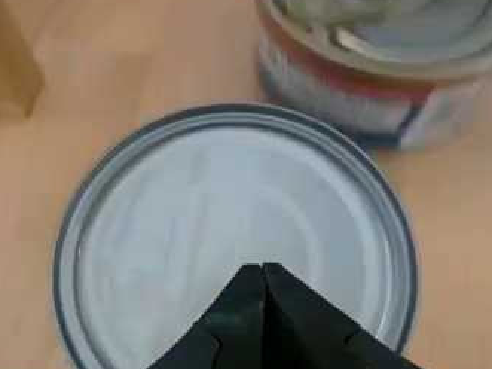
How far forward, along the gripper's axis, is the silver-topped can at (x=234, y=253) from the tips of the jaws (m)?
0.018 metres

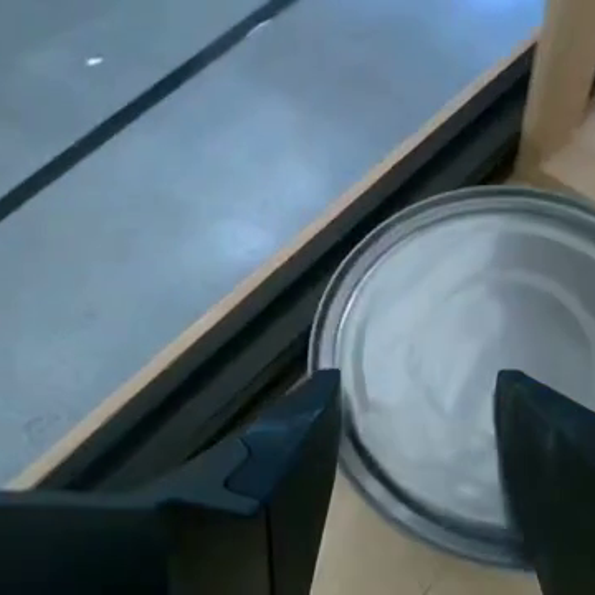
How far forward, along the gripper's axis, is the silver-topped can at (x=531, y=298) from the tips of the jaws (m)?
0.013 metres

